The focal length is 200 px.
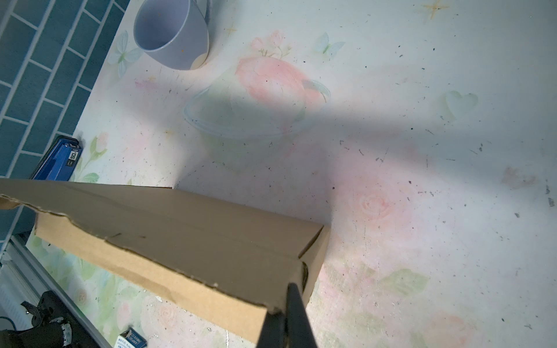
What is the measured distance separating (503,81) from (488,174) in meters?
0.114

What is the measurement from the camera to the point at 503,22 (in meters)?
0.253

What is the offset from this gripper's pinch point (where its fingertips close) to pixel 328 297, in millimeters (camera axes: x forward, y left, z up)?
(167, -63, -96)

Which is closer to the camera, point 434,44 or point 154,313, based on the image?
point 434,44

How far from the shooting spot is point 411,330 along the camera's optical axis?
231mm

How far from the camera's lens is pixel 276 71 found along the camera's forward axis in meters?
0.339

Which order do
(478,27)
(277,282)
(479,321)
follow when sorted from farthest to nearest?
(478,27), (479,321), (277,282)

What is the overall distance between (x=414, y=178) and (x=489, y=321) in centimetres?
16.2

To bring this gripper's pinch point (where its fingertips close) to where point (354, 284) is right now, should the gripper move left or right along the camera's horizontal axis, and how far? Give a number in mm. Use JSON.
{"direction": "right", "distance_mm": 94}

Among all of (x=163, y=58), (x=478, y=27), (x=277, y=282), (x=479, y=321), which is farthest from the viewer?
(x=163, y=58)

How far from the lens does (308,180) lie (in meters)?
0.294

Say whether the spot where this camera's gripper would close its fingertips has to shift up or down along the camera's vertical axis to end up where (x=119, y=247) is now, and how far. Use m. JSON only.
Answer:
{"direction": "up", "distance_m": 0.019}

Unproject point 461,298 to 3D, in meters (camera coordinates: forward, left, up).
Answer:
(0.223, -0.206, -0.126)

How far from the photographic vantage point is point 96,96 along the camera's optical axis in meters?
0.479

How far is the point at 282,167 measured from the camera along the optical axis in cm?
30.9

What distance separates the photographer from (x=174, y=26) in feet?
1.207

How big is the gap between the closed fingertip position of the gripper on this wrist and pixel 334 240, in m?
0.192

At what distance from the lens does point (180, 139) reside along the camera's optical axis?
379 millimetres

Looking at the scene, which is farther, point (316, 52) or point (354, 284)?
point (316, 52)

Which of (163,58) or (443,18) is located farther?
(163,58)

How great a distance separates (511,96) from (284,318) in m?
0.355

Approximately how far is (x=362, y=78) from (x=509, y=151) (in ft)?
0.640

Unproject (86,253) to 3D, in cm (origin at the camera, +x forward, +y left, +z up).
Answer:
(10.7, 10.7, -3.7)

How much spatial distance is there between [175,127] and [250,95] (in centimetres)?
16.5

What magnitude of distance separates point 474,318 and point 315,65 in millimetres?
371

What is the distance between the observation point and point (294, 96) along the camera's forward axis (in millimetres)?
321

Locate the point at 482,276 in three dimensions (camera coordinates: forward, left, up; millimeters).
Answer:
(220, -227, -102)
